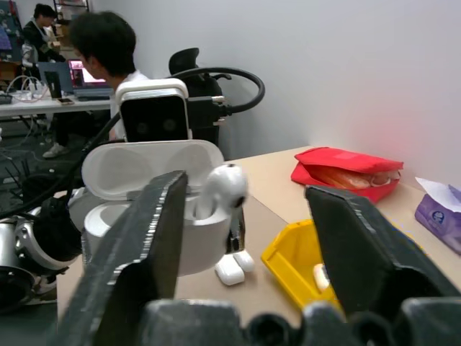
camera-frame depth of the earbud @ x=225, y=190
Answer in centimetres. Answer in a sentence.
In camera coordinates, the earbud @ x=225, y=190 has a depth of 10.8 centimetres.
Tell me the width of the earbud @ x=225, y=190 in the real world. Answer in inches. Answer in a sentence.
The real width of the earbud @ x=225, y=190 is roughly 0.6 inches.
